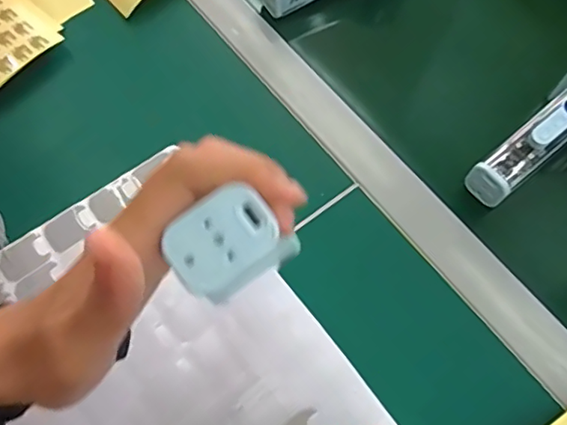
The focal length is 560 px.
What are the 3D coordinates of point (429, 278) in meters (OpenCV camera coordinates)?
(0.110, 0.050, 0.437)

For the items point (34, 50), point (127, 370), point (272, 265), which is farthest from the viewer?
point (34, 50)

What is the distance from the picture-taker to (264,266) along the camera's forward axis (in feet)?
1.050

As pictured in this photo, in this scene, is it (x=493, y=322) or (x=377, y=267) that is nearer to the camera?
(x=493, y=322)

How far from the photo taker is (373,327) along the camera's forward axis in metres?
0.439

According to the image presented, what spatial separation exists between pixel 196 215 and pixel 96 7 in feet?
1.212

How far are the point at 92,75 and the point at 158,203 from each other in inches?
13.27

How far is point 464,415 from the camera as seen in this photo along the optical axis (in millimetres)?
388

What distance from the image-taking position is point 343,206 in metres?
0.459

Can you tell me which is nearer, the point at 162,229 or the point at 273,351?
the point at 162,229

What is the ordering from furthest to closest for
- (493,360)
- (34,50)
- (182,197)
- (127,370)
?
(34,50) > (493,360) > (127,370) > (182,197)

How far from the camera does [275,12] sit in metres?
0.486

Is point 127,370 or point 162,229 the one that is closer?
point 162,229

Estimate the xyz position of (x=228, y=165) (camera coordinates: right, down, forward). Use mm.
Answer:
(-20, -17, 200)

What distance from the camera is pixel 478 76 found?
1059mm

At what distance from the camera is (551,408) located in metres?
0.370

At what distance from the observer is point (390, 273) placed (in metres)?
0.446

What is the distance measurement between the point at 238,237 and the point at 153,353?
0.199 meters

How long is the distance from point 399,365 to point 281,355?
10.8 cm

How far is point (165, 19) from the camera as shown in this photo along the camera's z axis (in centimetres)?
49.6

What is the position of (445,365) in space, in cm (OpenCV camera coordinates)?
(11.3, 10.8, 40.9)

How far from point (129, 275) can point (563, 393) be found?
32.1 cm

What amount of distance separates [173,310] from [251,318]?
0.053 metres
